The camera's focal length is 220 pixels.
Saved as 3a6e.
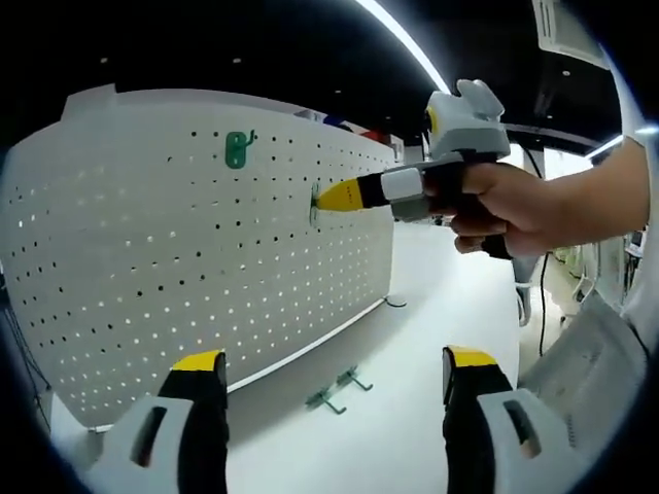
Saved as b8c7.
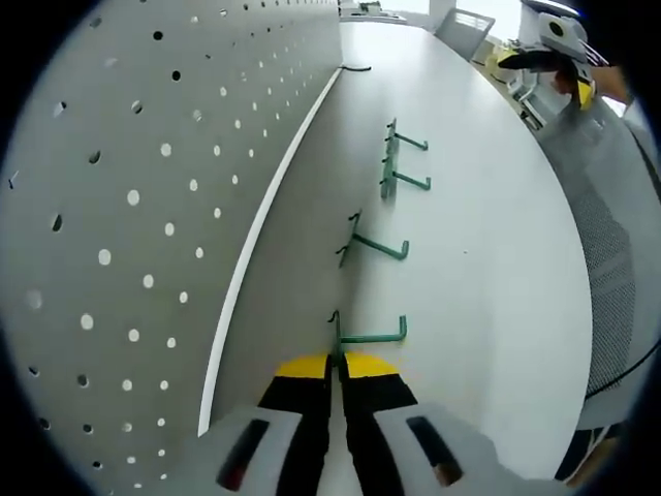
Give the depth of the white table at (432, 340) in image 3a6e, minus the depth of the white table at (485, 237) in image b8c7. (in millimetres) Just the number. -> 217
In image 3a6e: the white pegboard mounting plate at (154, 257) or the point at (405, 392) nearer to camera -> white pegboard mounting plate at (154, 257)
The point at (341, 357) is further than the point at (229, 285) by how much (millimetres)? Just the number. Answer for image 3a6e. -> 103
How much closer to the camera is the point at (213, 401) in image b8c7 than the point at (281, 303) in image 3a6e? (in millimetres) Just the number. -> 187
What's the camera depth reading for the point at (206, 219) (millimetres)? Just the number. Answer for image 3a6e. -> 203
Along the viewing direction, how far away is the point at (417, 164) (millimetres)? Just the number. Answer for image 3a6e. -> 142
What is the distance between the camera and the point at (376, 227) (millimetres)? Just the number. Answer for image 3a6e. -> 449
